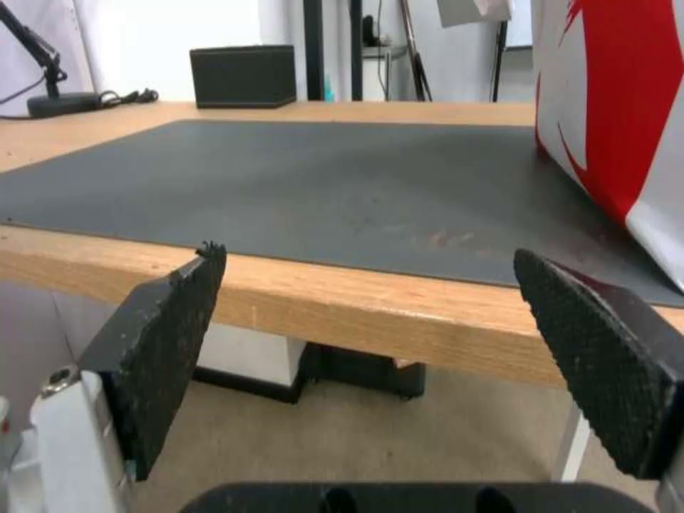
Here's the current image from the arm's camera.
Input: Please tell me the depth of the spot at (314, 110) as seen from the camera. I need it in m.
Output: The depth is 0.717 metres.
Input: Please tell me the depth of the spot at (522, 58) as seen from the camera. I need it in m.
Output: The depth is 2.630 metres.
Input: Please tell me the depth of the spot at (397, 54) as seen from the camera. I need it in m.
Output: The depth is 2.105 metres.
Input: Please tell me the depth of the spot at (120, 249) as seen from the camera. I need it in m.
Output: The depth is 0.247 metres.
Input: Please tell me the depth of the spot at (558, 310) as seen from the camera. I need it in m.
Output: The depth is 0.099 metres.
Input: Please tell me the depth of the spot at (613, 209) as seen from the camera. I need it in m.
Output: The depth is 0.214 metres.
